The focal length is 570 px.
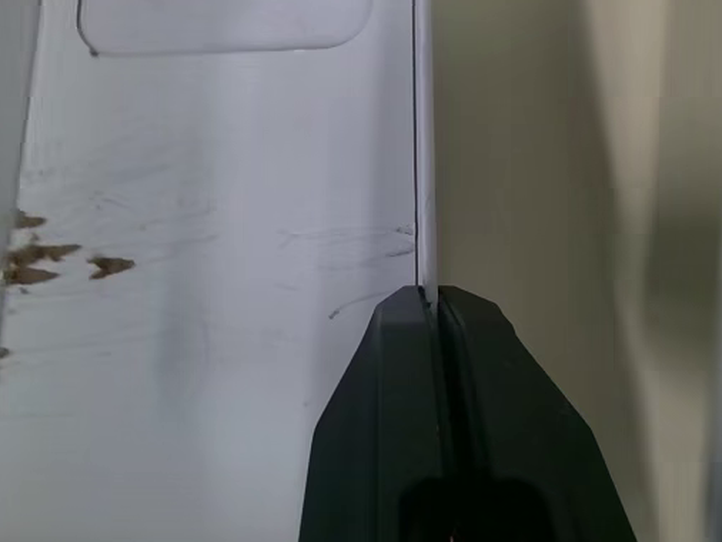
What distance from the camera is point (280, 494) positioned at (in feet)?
0.355

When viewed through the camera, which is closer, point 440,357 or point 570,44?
point 440,357

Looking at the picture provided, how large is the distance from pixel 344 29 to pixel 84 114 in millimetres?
60

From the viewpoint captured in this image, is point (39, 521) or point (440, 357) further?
point (39, 521)

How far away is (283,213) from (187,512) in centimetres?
6.1

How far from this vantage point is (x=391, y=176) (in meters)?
0.113

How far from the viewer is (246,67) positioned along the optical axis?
12.2cm

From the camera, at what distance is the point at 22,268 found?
0.395 feet

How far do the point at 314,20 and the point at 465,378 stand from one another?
0.088 meters

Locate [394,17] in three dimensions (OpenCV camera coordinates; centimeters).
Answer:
(0.7, -5.4, 11.8)

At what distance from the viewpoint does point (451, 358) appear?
2.97 inches

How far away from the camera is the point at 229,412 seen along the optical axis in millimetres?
110

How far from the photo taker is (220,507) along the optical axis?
0.357ft

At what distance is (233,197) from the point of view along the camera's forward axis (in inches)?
4.63

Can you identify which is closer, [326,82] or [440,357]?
[440,357]

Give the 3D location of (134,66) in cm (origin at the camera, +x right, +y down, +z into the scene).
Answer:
(-5.0, -4.5, 12.4)

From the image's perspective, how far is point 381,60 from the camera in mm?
116

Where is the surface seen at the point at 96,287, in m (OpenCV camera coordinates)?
(-0.054, 0.003, 0.116)

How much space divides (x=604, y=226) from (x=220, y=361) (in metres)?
0.087

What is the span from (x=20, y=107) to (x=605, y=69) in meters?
0.135
